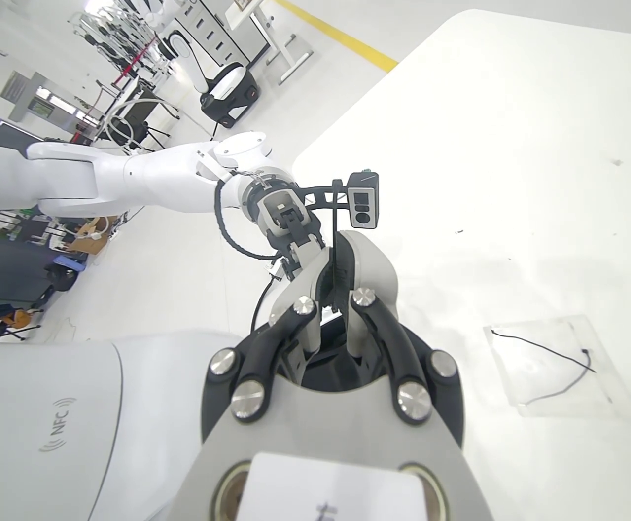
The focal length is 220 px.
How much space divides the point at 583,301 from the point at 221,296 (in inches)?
72.26

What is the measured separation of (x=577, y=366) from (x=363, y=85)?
1973 millimetres

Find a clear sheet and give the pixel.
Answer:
(517,390)

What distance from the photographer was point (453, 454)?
0.052m

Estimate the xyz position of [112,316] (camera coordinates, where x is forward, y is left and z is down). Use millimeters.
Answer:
(2463, 2491, 822)

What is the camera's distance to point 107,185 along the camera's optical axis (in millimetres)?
347

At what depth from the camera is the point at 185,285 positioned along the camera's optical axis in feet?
6.398

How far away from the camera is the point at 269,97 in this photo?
2.410 meters

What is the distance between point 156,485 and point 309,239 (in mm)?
294

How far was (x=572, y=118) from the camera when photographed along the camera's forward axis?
1.121ft

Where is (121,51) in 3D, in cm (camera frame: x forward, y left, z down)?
(381.8, 373.1, -336.0)

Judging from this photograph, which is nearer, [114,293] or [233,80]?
[233,80]

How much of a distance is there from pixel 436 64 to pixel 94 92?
6284mm

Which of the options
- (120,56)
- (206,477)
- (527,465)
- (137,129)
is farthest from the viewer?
(120,56)

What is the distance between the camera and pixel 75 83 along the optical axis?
390.5cm

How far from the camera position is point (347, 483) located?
0.046m

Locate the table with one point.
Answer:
(493, 123)

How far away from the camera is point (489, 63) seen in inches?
17.63

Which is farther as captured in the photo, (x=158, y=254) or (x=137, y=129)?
(x=137, y=129)
